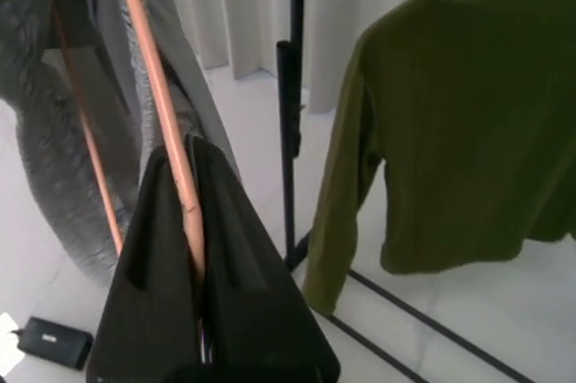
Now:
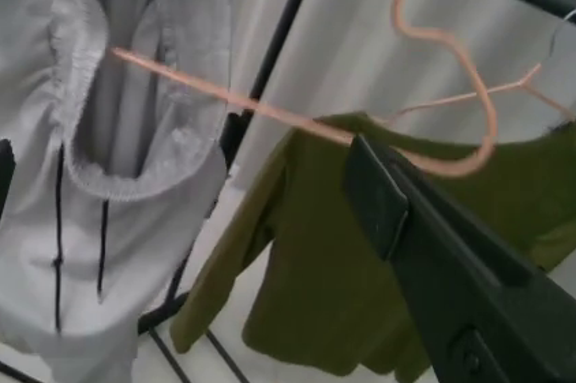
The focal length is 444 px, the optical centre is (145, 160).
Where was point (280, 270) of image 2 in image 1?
[401, 190]
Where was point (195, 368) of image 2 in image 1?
[347, 310]
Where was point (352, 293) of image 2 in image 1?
[495, 184]
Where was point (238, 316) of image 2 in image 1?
[372, 244]
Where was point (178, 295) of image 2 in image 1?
[297, 241]
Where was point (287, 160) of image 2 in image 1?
[363, 73]
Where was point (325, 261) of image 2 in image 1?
[449, 161]
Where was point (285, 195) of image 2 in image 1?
[376, 110]
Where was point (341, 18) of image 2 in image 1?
out of view
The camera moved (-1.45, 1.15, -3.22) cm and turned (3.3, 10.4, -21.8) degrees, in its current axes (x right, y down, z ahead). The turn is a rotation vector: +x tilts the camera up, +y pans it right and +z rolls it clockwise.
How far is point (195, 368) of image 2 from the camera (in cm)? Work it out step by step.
Match in image 1: (347, 310)
Lens distortion: small
With the camera's turn undone = (347, 310) rotated by (-3.3, -10.4, 21.8) degrees = (191, 378)
Parallax in y = 378 − 368 = 10 px
Pixels from centre = 378 − 160 = 218 px
Depth = (focal length × move down − pixels from centre × move ahead) ÷ parallax = (444 × 1.15 − 218 × (-3.22)) ÷ 10 = (510.6 − (-701.96)) ÷ 10 = 1212.56 ÷ 10 = 121.3 cm
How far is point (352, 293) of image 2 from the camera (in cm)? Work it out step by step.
Match in image 1: (495, 184)
Lens distortion: too large to triangulate
Estimated depth ≈ 69.0 cm
